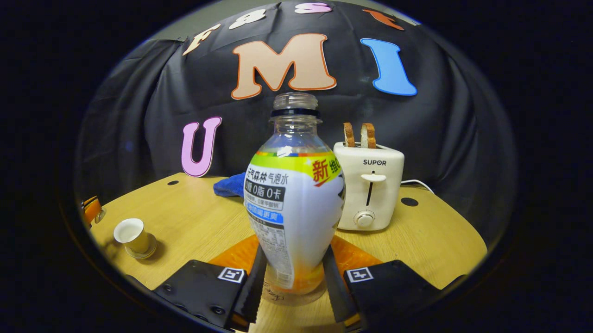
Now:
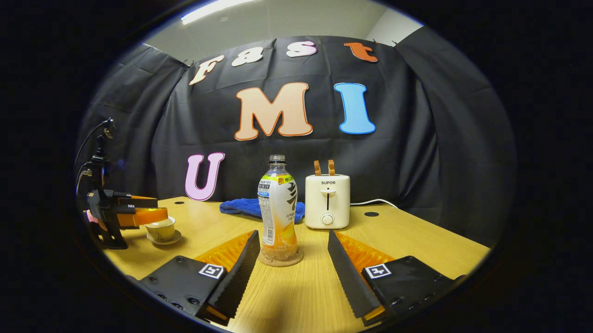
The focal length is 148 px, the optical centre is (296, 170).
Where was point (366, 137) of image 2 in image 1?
[406, 100]
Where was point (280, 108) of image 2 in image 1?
[290, 59]
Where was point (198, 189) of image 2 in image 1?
[194, 163]
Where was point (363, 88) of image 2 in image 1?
[396, 47]
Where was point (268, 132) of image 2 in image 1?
[274, 87]
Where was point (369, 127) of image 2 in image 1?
[409, 89]
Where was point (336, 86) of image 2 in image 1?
[363, 40]
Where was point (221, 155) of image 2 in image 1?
[218, 120]
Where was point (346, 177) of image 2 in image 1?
[399, 155]
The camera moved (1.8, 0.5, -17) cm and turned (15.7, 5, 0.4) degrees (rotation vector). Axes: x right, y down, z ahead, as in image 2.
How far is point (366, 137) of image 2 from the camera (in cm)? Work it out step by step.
In image 1: (406, 100)
Lens distortion: too large to triangulate
Depth by eye: about 59.9 cm
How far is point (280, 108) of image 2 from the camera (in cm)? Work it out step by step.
In image 1: (290, 59)
Lens distortion: too large to triangulate
Depth by eye: about 67.7 cm
